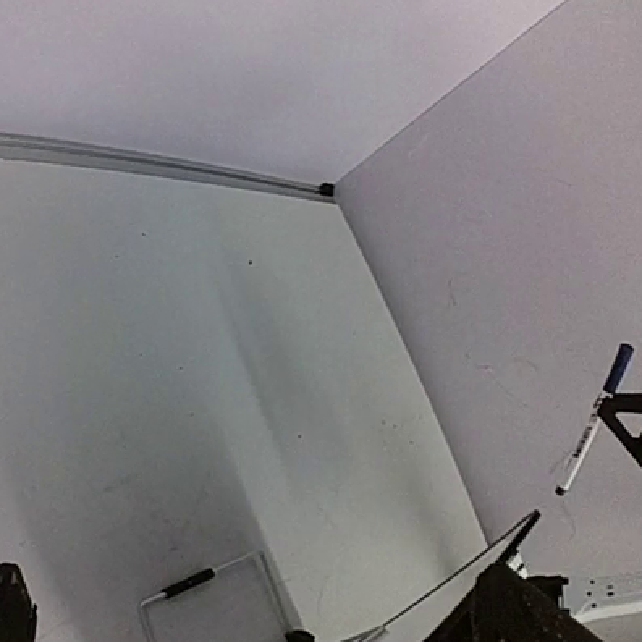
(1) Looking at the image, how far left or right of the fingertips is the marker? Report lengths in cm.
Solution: 30.0 centimeters right to line up with the marker.
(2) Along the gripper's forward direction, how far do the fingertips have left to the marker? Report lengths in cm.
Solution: 27.1 centimeters in the pointing direction.
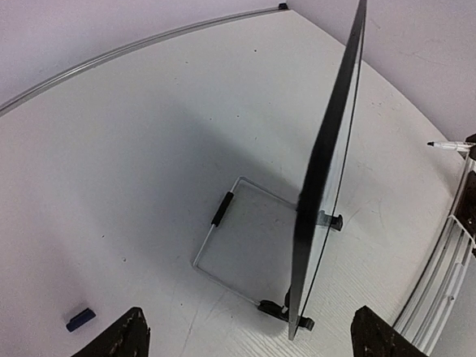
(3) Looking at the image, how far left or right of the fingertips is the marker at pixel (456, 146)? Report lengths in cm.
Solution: 20.8 centimeters right to line up with the marker at pixel (456, 146).
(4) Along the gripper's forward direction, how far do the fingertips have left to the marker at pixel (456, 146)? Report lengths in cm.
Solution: 16.3 centimeters in the pointing direction.
